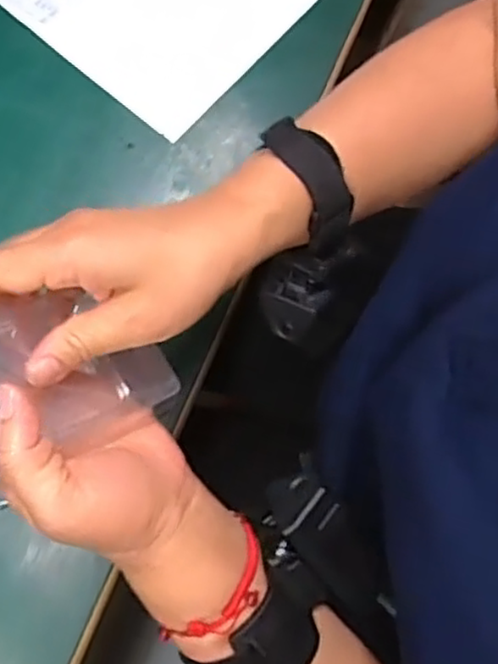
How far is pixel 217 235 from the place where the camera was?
0.998 ft

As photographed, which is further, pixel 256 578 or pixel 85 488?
pixel 256 578

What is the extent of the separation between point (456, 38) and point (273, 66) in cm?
16.4

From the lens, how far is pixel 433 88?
1.198 ft

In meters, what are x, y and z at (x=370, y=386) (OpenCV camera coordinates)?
(0.059, 0.024, 0.386)

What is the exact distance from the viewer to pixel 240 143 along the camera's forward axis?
18.72 inches

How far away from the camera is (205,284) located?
11.77 inches

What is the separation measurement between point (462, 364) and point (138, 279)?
14.1 centimetres

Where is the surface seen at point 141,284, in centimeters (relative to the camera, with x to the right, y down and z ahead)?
(-4.8, -2.2, 29.1)

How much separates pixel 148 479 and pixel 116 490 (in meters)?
0.023

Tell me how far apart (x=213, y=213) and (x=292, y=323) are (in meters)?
0.085

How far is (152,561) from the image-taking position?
1.021 feet

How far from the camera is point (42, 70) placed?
0.451 meters

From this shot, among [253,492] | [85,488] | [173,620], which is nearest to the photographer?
[85,488]

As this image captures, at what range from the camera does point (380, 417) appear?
1.211 ft

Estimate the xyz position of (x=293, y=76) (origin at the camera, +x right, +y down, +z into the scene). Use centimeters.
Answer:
(3.4, -20.3, 52.2)

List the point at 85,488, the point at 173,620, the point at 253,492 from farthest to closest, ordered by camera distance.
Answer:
the point at 253,492 > the point at 173,620 > the point at 85,488

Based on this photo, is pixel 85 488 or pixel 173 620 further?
pixel 173 620

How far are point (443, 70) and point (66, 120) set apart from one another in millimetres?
244

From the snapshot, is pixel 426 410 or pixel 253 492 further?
pixel 253 492

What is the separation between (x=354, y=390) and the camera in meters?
0.413

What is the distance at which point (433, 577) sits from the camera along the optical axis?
0.320 metres
